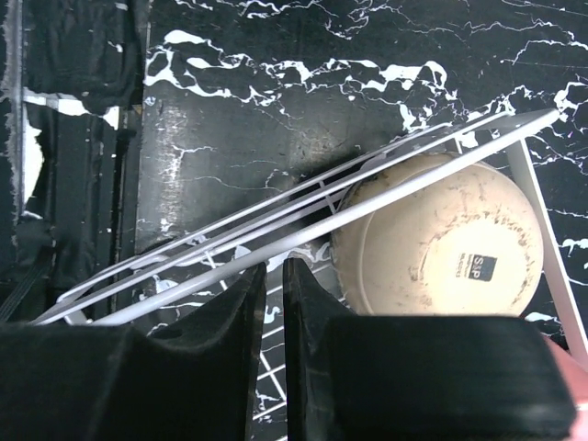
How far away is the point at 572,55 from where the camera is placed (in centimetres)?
27.6

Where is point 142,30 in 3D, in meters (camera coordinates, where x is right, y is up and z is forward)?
(-0.103, 0.131, 0.242)

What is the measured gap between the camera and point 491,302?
153mm

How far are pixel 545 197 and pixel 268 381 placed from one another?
10.74 inches

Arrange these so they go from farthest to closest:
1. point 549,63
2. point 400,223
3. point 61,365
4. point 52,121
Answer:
point 549,63
point 52,121
point 400,223
point 61,365

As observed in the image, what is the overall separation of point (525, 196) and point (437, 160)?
44 mm

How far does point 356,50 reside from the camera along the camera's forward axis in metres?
0.257

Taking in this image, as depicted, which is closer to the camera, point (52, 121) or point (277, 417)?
point (52, 121)

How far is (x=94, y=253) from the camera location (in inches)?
10.35

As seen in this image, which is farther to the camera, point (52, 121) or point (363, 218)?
point (52, 121)

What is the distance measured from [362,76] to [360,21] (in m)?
0.037

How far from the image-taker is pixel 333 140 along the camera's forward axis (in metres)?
0.267

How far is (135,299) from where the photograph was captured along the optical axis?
0.884ft

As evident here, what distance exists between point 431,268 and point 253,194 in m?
0.153

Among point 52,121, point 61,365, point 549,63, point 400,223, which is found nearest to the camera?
point 61,365

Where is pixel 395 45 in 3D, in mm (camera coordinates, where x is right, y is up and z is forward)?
(73, 129, 260)

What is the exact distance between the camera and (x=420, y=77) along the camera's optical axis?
0.872 feet

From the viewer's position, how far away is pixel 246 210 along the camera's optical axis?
26.6 centimetres

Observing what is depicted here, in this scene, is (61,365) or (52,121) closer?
(61,365)

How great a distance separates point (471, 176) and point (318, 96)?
140mm

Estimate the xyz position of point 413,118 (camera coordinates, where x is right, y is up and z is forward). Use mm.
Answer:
(90, 79, 270)

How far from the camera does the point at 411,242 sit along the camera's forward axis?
0.149 meters

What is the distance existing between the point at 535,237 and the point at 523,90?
7.11 inches
